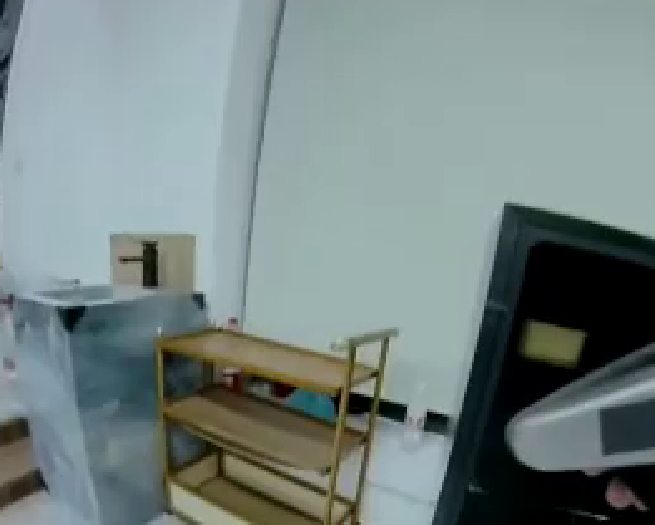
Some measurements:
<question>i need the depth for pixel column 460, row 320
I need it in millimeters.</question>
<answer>about 1170 mm</answer>
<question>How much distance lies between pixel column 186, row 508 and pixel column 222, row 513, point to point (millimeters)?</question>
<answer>about 192 mm</answer>
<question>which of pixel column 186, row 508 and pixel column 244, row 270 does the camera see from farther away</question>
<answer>pixel column 244, row 270</answer>
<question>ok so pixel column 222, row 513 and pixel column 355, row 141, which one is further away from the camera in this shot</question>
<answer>pixel column 355, row 141</answer>
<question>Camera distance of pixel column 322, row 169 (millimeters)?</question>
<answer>about 1439 mm</answer>
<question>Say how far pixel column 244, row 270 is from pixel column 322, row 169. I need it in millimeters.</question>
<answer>about 492 mm</answer>
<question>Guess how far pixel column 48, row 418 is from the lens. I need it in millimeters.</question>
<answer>about 1102 mm</answer>
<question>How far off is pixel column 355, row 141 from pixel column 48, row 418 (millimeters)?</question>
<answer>about 1423 mm</answer>
